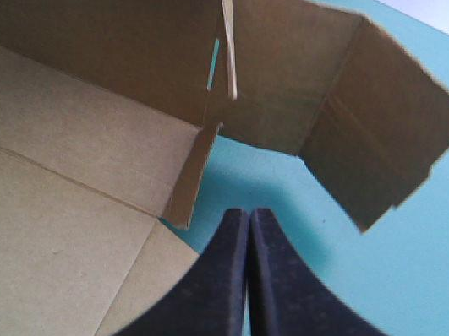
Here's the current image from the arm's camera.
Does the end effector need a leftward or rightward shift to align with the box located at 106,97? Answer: I'd say left.
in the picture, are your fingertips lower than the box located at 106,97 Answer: Yes.
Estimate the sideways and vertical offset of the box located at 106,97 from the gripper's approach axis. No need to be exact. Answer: Shift 16cm left and 6cm down.
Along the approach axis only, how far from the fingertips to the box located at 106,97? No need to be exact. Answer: About 35cm, forward only.
